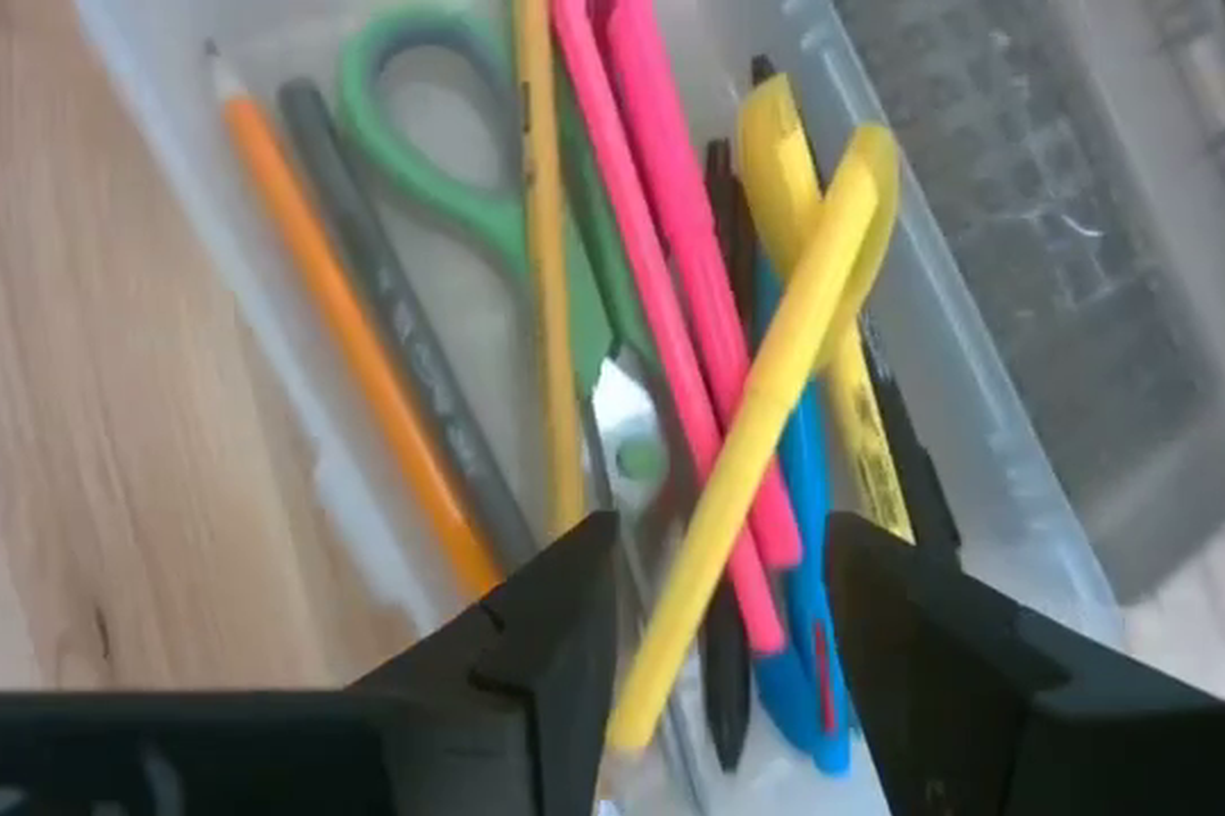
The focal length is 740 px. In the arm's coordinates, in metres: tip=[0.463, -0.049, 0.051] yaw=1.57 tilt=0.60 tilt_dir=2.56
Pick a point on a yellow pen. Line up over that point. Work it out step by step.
Yellow pen: pixel (564, 469)
Going straight down, the gripper lands at: (606, 531)
Offset right in the image ≈ -0.014 m
Offset up in the image ≈ 0.013 m
Image right, in the arm's axes = (cos(yaw), sin(yaw)) = (cos(1.57), sin(1.57)) = (0.001, 1.000)
Image up, in the arm's axes = (-sin(yaw), cos(yaw)) = (-1.000, 0.001)
Move = offset right × image right + offset up × image up = -0.014 × (0.001, 1.000) + 0.013 × (-1.000, 0.001) = (-0.013, -0.014) m
Target = tip + move = (0.463, -0.049) + (-0.013, -0.014) = (0.450, -0.063) m
Distance to move = √((-0.013)² + (-0.014)²) = 0.019 m
Lined up already (within 0.02 m)? 0.019 < 0.02, so yes
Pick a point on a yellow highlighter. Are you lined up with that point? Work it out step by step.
Yellow highlighter: pixel (830, 280)
Going straight down, the gripper lands at: (606, 531)
Offset right in the image ≈ 0.037 m
Offset up in the image ≈ 0.052 m
Image right, in the arm's axes = (cos(yaw), sin(yaw)) = (cos(1.57), sin(1.57)) = (0.001, 1.000)
Image up, in the arm's axes = (-sin(yaw), cos(yaw)) = (-1.000, 0.001)
Move = offset right × image right + offset up × image up = 0.037 × (0.001, 1.000) + 0.052 × (-1.000, 0.001) = (-0.052, 0.037) m
Target = tip + move = (0.463, -0.049) + (-0.052, 0.037) = (0.411, -0.012) m
Distance to move = √((-0.052)² + 0.037²) = 0.064 m
Lined up (within 0.02 m)? 0.064 ≥ 0.02, so no
